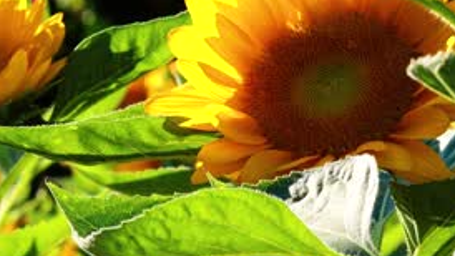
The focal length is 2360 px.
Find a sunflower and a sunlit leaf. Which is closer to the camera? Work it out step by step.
Sunflower: at (313, 70), depth ≈ 109.9 cm
Sunlit leaf: at (238, 220), depth ≈ 89.1 cm
Comparison: 89.1 < 109.9
Closer: sunlit leaf
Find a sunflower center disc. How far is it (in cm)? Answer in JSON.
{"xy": [331, 87], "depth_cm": 109.3}
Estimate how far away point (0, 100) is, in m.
1.214
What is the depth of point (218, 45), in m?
1.058
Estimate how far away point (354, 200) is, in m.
0.909
